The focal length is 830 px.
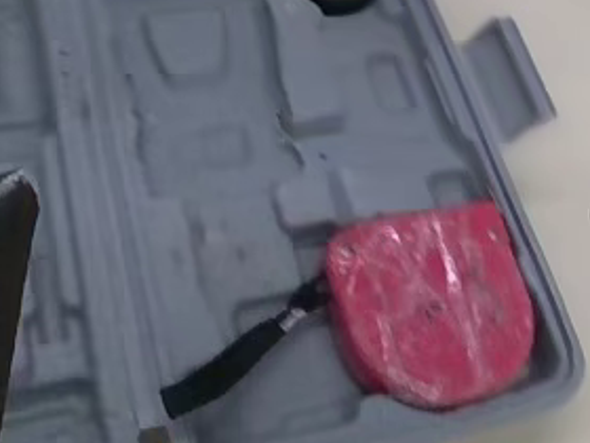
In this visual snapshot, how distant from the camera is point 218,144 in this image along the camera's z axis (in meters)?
0.265

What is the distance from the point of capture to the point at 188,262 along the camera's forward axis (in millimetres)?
242

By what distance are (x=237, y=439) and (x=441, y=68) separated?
138mm

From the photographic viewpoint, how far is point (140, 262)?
0.774 ft

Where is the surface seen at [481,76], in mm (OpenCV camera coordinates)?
(62, -48, 274)

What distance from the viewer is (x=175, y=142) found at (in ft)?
0.862

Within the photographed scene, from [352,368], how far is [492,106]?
0.097 meters

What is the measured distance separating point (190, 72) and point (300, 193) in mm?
58

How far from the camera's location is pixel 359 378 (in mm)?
240

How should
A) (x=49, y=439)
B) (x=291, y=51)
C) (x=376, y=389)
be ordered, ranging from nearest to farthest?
(x=49, y=439) < (x=376, y=389) < (x=291, y=51)

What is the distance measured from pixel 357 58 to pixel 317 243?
0.070 metres

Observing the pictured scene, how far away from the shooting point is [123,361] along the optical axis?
219 millimetres

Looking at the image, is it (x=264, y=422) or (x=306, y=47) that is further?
(x=306, y=47)

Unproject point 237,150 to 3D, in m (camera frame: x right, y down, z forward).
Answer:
(-0.019, -0.023, 0.266)

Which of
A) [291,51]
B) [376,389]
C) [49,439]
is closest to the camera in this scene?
[49,439]

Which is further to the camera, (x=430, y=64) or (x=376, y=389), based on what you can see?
(x=430, y=64)

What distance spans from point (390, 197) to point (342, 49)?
6.0 centimetres

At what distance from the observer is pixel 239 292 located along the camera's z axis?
0.247 metres

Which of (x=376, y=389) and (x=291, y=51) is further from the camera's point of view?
(x=291, y=51)

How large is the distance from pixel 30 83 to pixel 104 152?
1.46 inches

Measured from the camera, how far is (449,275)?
247mm

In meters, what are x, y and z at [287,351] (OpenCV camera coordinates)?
(-0.002, 0.037, 0.244)

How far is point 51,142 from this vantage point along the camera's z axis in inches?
9.65
